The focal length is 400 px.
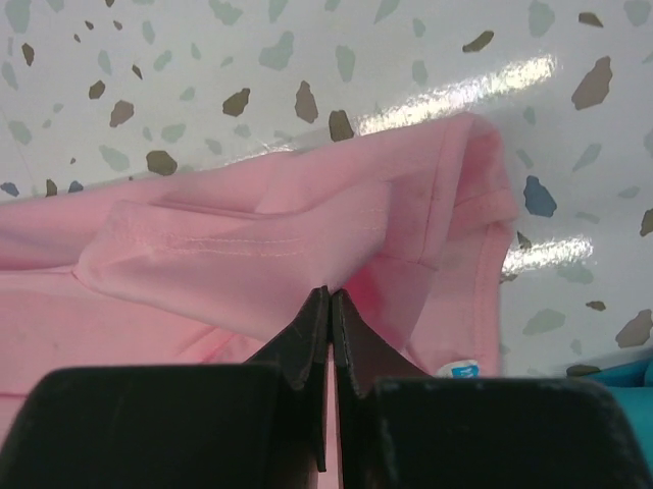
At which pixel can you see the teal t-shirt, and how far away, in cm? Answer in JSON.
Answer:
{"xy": [624, 373], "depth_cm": 19.8}

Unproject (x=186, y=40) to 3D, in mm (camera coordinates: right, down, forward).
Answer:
(-81, -115, 216)

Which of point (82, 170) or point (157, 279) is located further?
point (82, 170)

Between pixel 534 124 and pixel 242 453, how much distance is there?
19.8cm

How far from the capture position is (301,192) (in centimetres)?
19.3

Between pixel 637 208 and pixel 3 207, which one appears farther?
pixel 3 207

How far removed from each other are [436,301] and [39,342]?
0.981 ft

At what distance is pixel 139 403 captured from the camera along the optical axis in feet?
0.105

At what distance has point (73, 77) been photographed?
0.786 feet

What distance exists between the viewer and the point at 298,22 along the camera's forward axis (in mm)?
199

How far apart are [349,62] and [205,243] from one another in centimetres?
11.4

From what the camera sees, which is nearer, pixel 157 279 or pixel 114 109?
pixel 157 279

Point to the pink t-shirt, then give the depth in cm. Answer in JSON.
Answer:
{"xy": [235, 245], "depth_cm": 18.8}

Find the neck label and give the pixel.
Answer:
(459, 369)

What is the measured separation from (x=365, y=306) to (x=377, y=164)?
0.064m

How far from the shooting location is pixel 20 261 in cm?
27.1

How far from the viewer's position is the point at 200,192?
8.67 inches

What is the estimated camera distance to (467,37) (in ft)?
0.598

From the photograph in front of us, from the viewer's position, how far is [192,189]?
0.730ft

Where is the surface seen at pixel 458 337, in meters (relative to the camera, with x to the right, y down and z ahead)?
(0.068, 0.048, 0.219)
